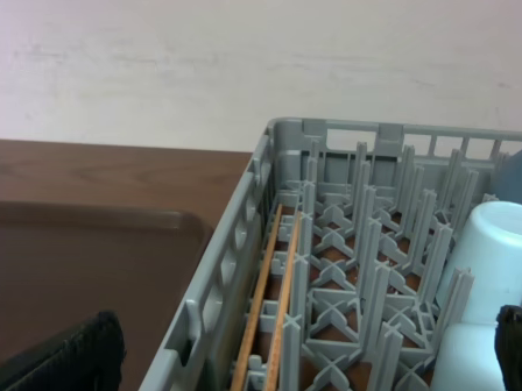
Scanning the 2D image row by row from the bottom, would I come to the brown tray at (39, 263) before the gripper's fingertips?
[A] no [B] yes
A
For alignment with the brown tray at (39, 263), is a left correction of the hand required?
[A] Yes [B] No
A
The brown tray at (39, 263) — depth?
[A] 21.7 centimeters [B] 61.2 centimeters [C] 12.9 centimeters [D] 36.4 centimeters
D
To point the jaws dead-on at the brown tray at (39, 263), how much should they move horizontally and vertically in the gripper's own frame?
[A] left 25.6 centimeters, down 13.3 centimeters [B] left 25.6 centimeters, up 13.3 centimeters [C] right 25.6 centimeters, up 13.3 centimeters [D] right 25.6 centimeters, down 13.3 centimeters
A
